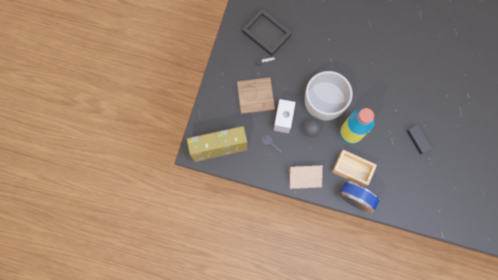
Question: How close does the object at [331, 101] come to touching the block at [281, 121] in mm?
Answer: 28

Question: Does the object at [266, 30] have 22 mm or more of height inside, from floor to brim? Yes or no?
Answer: No.

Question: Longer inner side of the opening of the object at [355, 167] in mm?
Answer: 72

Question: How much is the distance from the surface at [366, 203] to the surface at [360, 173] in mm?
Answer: 109

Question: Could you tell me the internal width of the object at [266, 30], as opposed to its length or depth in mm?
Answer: 58

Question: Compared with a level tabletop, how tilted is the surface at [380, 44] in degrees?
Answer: 0

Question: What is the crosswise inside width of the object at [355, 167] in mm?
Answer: 41

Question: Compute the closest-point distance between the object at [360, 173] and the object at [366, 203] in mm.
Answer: 15

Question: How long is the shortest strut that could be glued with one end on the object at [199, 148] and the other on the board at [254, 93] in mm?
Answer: 55

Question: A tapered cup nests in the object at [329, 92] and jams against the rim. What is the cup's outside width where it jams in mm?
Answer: 98

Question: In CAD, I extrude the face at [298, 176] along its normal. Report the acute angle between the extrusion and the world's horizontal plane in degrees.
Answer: 50

